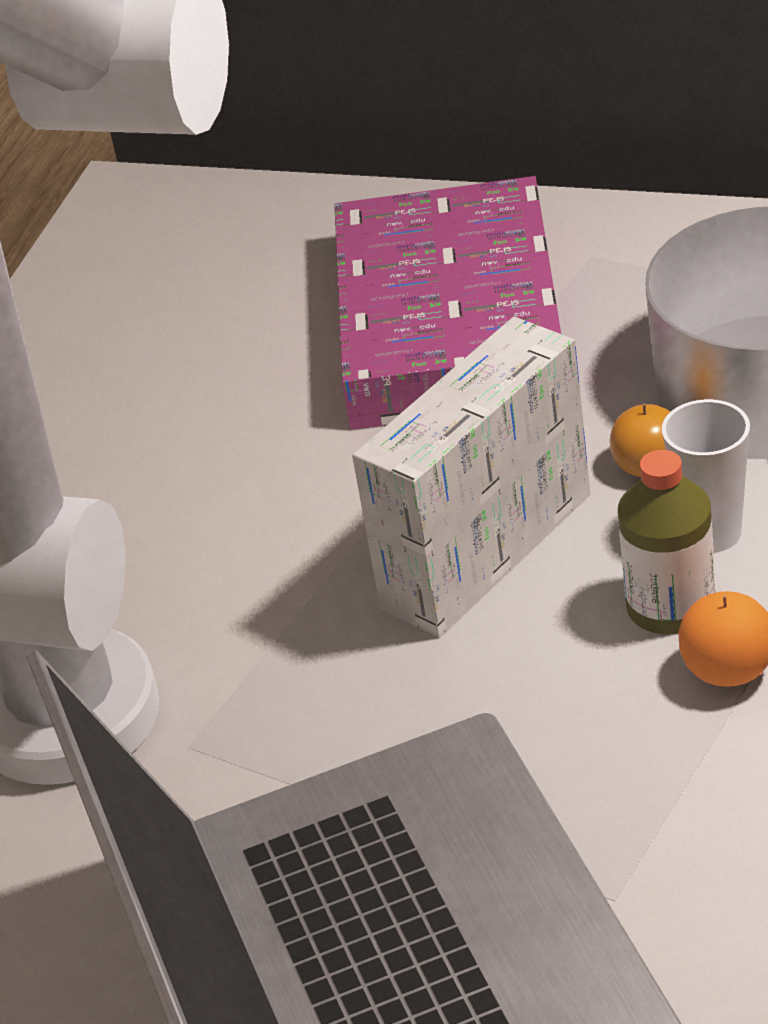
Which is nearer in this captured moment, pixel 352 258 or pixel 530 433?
pixel 530 433

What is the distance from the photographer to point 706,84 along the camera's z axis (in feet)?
7.307

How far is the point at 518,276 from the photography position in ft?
6.789

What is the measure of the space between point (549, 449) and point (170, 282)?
1.769 feet

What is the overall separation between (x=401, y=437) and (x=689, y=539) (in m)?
0.227

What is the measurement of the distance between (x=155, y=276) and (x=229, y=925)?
0.840 m

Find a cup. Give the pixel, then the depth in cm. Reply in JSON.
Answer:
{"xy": [713, 459], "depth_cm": 177.2}

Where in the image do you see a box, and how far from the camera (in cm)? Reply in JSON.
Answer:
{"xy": [433, 286], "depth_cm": 207.5}

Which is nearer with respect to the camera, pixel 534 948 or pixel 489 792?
pixel 534 948

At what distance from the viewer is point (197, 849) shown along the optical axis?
64.43 inches

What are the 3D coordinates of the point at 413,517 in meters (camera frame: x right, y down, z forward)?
(0.022, 0.004, 1.738)

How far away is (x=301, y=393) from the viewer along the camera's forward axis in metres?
2.073

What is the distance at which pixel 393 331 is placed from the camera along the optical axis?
2.032m

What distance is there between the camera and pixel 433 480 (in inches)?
68.10

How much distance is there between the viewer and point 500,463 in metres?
1.793

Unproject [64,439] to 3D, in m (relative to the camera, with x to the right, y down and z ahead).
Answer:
(-0.282, -0.064, 2.068)

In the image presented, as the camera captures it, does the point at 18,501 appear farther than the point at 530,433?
No

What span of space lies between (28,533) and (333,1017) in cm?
39.6

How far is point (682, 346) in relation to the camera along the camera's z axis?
1.887 m
